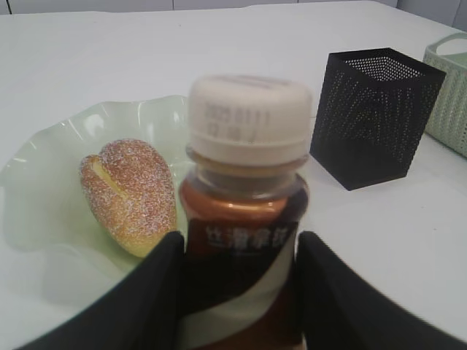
Q: Figure out the three-component gripper-frame offset to the pen holder @ (380, 92).
Options: left 11.1 centimetres / up 2.2 centimetres / forward 18.5 centimetres | right 11.1 centimetres / up 2.2 centimetres / forward 18.5 centimetres | left 11.1 centimetres / down 2.2 centimetres / forward 18.5 centimetres | right 11.1 centimetres / down 2.2 centimetres / forward 18.5 centimetres
A: right 11.1 centimetres / up 2.2 centimetres / forward 18.5 centimetres
Q: For the next grasp on the bread @ (127, 185), shift left or shift right?
Options: left | right
A: left
Q: the bottle @ (244, 195) relative to the jaws, all three axes please
Options: right 0.0 centimetres / up 3.1 centimetres / back 1.7 centimetres | right 0.0 centimetres / down 3.1 centimetres / back 1.7 centimetres
A: right 0.0 centimetres / up 3.1 centimetres / back 1.7 centimetres
Q: Is the gripper more to the left than the plate @ (63, 258) is?
Options: Yes | No
A: No
Q: What distance separates the bread @ (127, 185) from the camera?
Options: 24.2 centimetres | 44.4 centimetres
A: 24.2 centimetres
